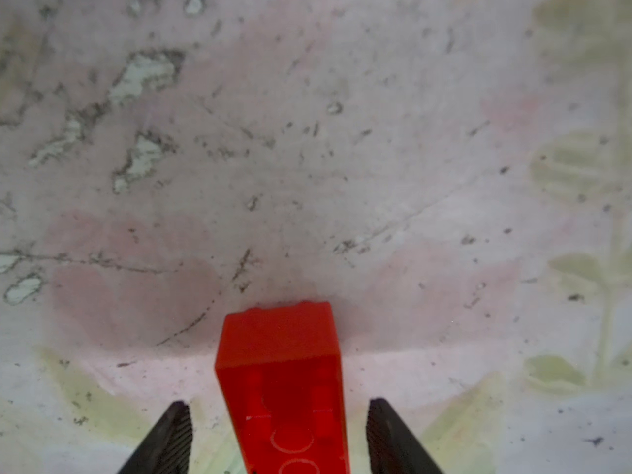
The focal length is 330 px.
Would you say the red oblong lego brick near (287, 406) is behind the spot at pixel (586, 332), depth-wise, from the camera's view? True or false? False.
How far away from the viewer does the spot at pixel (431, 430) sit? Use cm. Approximately 13.6cm.
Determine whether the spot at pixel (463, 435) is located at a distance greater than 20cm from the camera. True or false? False.
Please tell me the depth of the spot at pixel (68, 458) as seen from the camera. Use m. Approximately 0.128m.
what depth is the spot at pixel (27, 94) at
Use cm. Approximately 7.1cm.
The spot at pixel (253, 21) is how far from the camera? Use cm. Approximately 7.0cm.
